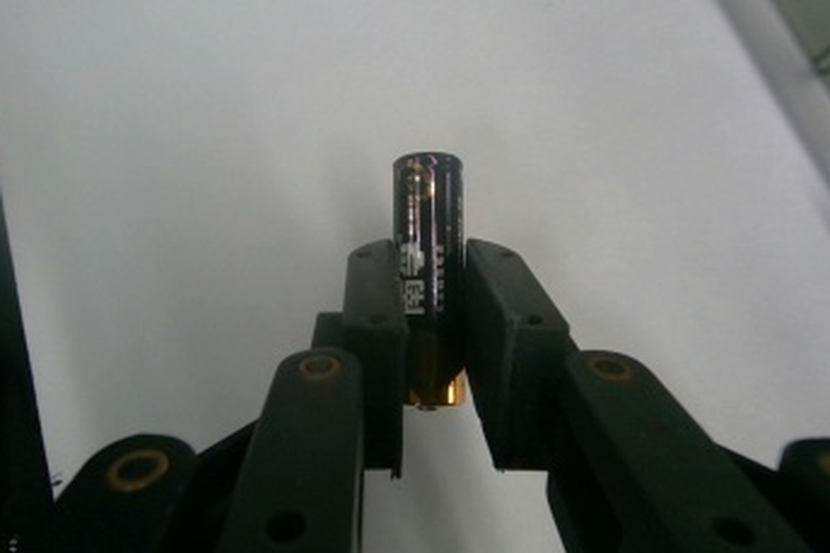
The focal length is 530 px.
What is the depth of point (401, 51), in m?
0.164
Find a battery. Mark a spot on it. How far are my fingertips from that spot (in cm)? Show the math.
Where the fingertips would meet: at (421, 293), depth ≈ 11.2 cm
Battery: at (428, 172), depth ≈ 10.2 cm
Ahead = object depth - fingertip depth = 10.2 - 11.2 = -1.0 cm
Right of the fingertips ≈ 0.0 cm
Down from the fingertips ≈ -2.4 cm
Straight-line distance = sqrt(ahead^2 + right^2 + down^2) = sqrt((-1.0)^2 + 0.0^2 + (-2.4)^2) = 2.6 cm
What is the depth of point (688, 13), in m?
0.159
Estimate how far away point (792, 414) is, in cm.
13.4
